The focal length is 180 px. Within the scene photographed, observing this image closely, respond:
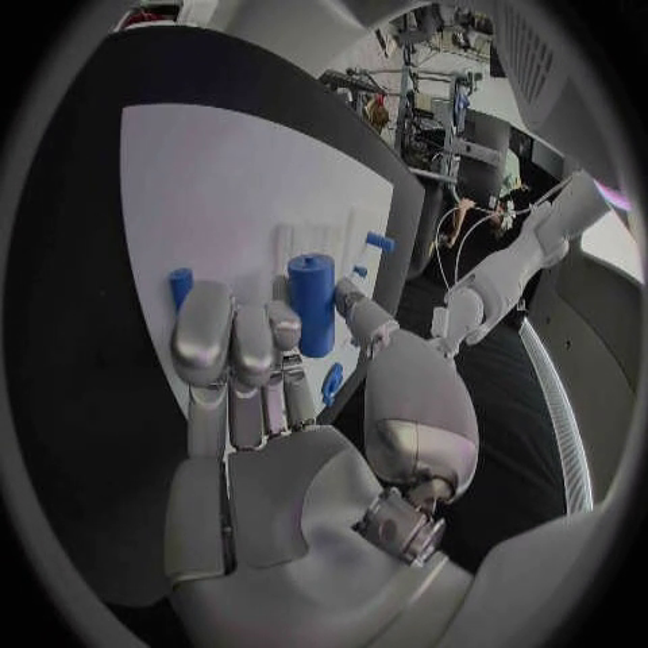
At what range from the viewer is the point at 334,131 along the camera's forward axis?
0.486 feet

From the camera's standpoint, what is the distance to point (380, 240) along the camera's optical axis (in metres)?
0.251

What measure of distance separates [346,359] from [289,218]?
12.10 inches

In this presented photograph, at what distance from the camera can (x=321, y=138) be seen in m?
0.141

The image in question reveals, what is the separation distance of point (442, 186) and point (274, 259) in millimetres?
1481

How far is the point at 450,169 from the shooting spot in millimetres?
835

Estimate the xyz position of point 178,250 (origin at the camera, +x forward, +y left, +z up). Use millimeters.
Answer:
(92, 88, 37)

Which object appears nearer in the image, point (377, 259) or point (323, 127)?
point (323, 127)

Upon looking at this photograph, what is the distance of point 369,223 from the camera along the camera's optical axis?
0.271 meters

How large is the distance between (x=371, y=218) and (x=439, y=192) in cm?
127.1

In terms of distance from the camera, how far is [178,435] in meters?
0.131

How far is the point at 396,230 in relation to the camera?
0.397 metres

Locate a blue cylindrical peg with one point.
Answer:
[313,307]

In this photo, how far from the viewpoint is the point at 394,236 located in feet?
1.319

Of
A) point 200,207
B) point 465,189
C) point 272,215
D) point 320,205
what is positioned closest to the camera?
point 200,207

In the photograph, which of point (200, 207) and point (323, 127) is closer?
point (200, 207)

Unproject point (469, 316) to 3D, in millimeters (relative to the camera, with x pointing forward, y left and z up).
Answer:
(280, -287, 10)

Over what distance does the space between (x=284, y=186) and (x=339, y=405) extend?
0.509 meters
